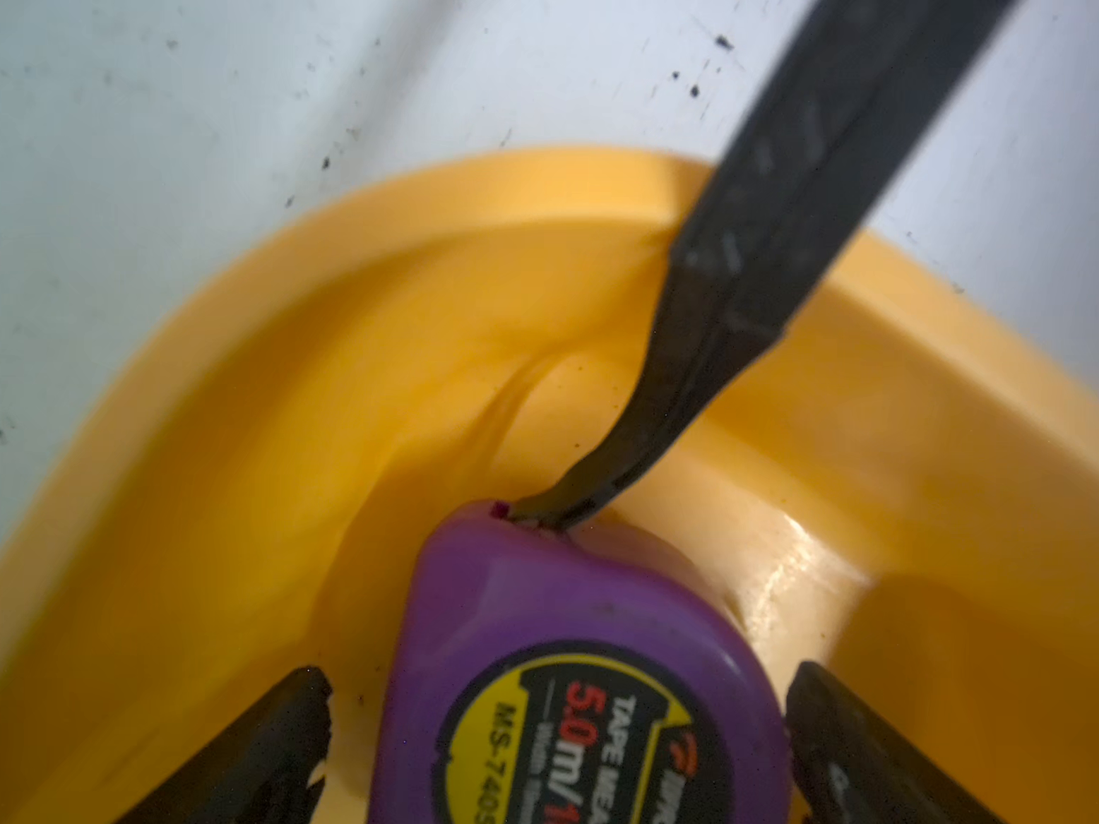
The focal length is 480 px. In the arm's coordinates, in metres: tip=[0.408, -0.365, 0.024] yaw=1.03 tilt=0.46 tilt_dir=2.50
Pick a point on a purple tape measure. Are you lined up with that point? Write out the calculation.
Purple tape measure: at (569, 659)
Where the gripper would land: (559, 687)
Gap right in the image: about 0.000 m
Gap up in the image: about 0.017 m
Image right, in the arm's axes = (cos(yaw), sin(yaw)) = (cos(1.03), sin(1.03)) = (0.515, 0.857)
Image up, in the arm's axes = (-sin(yaw), cos(yaw)) = (-0.857, 0.515)
Move = gap right * image right + gap up * image up = 0.000 * (0.515, 0.857) + 0.017 * (-0.857, 0.515) = (-0.015, 0.009) m
New position = tip + move = (0.408, -0.365) + (-0.015, 0.009) = (0.393, -0.356) m
Length of the move = sqrt((-0.015)^2 + 0.009^2) = 0.017 m
Lined up (within 0.02 m)? 0.017 < 0.02, so yes
